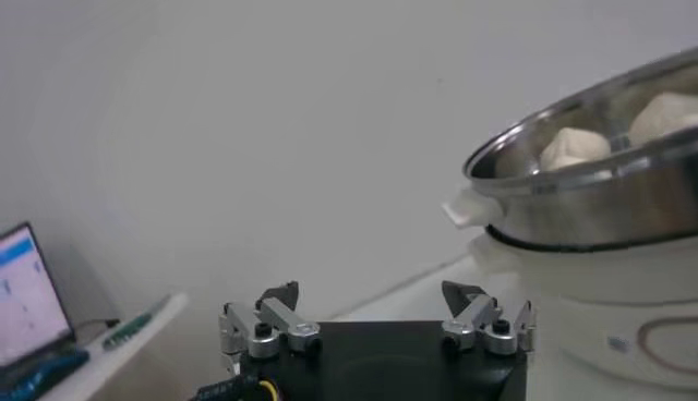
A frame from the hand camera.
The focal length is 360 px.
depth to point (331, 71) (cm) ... 64
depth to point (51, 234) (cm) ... 72
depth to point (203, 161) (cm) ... 68
